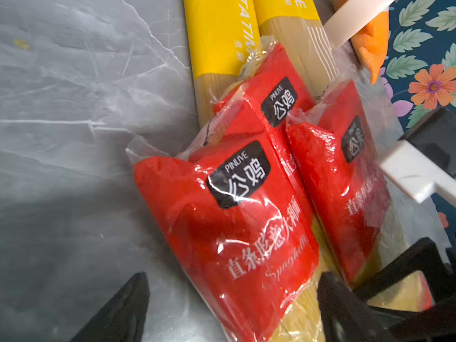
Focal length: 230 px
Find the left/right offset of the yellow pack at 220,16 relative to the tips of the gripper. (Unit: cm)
1.2 cm to the left
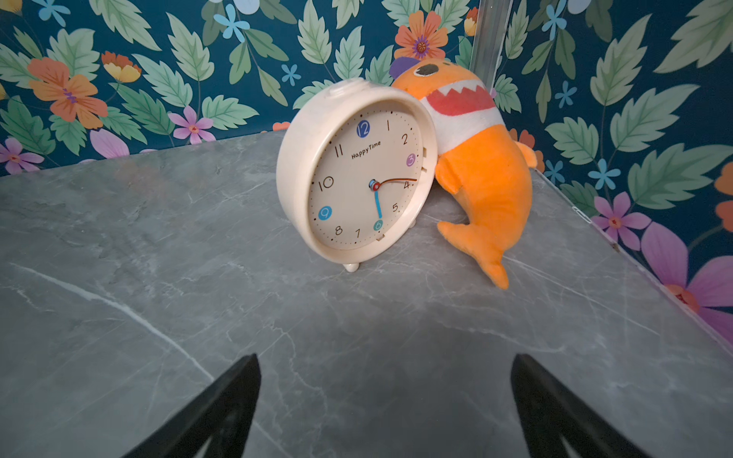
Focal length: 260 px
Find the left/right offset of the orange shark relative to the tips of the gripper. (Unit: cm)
8.3 cm to the right
